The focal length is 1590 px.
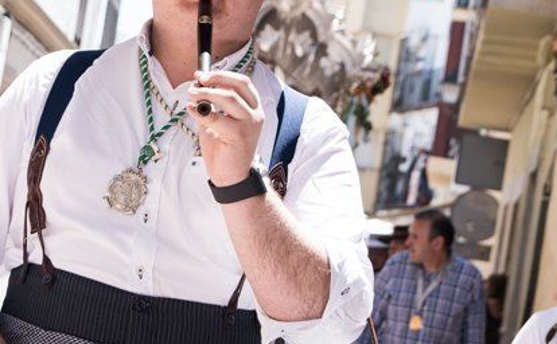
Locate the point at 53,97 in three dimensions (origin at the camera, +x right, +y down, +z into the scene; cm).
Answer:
(-41, -14, 286)

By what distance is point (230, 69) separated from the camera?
9.31 feet

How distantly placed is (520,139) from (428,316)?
12397mm

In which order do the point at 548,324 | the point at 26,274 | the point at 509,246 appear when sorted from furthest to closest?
1. the point at 509,246
2. the point at 548,324
3. the point at 26,274

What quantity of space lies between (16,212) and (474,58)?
16.8 meters

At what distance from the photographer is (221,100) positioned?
7.55 ft

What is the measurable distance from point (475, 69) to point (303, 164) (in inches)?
685

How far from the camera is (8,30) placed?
15606 millimetres

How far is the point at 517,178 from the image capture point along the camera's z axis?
20.6 meters

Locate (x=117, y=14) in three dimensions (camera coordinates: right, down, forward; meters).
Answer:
(-2.64, -2.60, 26.01)

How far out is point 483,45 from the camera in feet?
59.4

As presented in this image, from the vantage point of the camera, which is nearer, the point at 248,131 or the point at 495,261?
the point at 248,131

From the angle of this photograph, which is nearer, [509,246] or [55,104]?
[55,104]

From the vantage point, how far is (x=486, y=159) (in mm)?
21654

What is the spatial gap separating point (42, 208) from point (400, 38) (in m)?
54.2

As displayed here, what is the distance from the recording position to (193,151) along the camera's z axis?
9.18ft

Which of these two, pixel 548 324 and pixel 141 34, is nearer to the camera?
pixel 141 34

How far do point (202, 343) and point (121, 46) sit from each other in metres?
0.61

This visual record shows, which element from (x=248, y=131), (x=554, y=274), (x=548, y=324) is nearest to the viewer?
(x=248, y=131)

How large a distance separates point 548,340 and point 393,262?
3.94 meters

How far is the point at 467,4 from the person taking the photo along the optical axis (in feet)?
97.4

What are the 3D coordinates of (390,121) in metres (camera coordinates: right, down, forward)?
(3.71, -1.67, 53.10)

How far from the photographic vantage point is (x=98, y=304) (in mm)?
2708
